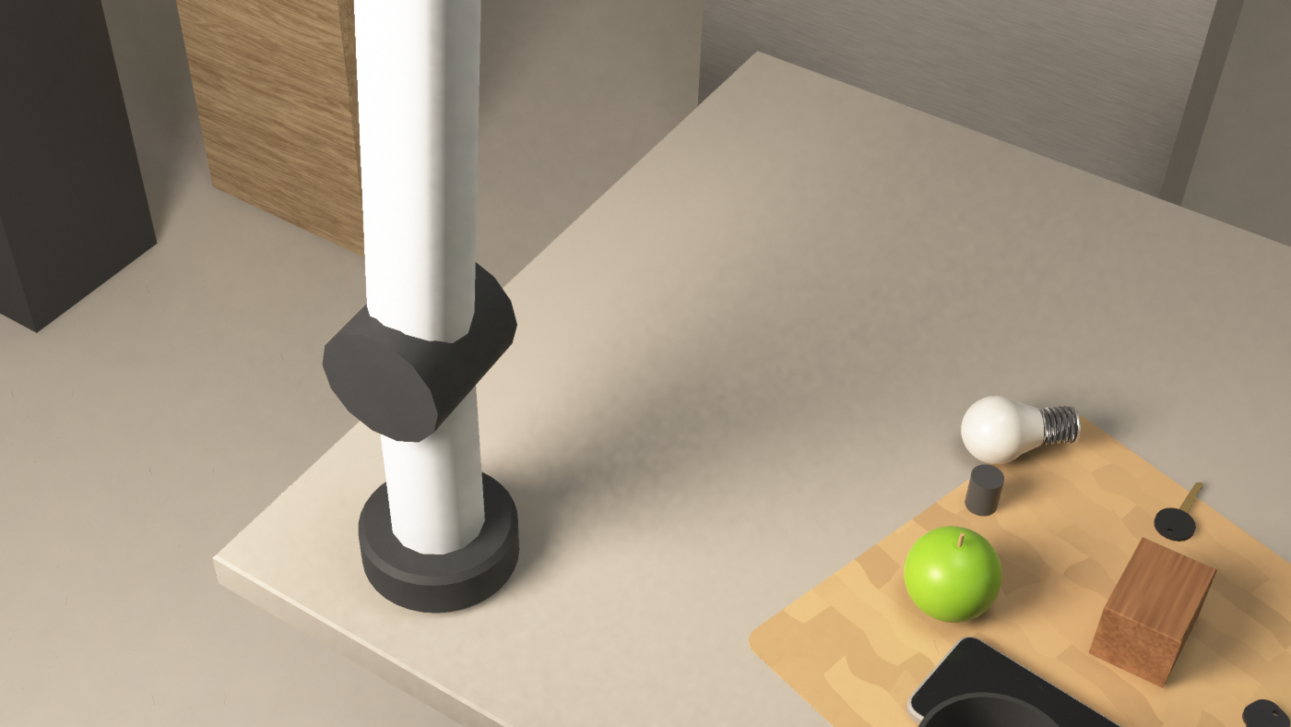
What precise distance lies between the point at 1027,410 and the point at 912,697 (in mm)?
233

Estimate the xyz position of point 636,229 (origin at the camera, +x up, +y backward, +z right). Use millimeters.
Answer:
(105, -1321, -7)

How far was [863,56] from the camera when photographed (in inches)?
90.38

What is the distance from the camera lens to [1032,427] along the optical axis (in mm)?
1126

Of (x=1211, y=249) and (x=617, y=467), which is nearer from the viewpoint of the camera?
(x=617, y=467)

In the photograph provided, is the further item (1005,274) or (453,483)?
(1005,274)

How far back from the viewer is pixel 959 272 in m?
1.293

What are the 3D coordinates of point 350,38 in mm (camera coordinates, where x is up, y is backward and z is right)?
(430, -2234, -390)

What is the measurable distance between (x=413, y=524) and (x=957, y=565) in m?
0.329

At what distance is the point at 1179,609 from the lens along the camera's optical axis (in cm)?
100.4

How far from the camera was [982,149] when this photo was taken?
4.613 feet

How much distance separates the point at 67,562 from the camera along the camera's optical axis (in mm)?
2068

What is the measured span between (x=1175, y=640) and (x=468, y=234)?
0.476 m

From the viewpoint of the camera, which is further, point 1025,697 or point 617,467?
point 617,467

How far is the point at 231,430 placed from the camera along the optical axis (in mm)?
2233

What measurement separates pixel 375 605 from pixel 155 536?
114.0 cm

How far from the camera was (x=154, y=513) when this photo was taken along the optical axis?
212.7 cm
